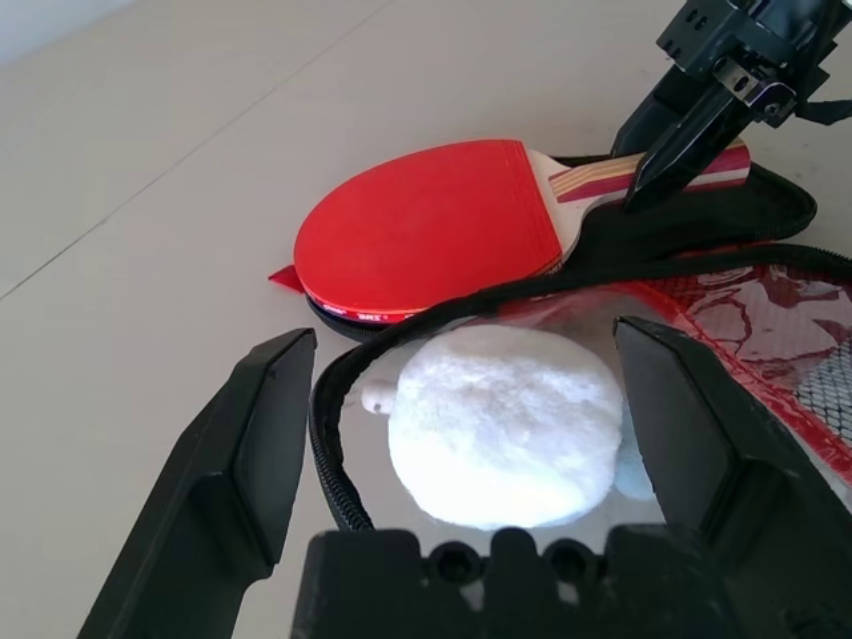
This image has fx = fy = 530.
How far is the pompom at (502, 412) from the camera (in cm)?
19.2
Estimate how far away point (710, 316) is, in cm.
23.7
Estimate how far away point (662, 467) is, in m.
0.098
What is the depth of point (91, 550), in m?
0.224
